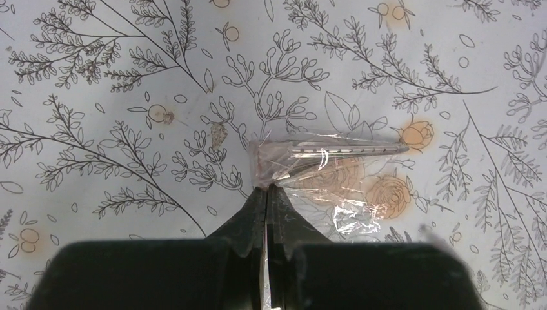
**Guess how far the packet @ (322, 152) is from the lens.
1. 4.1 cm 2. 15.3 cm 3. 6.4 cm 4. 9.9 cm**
2.

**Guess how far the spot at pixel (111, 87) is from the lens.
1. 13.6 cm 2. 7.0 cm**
1.

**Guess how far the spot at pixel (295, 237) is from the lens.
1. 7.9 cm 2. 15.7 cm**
1.

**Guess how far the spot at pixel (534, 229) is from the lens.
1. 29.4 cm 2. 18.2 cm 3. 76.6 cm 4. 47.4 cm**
2.

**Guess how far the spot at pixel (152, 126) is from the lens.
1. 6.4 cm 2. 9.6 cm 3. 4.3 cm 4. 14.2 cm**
4.

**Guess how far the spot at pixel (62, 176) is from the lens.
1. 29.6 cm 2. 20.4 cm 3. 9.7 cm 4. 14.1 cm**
4.

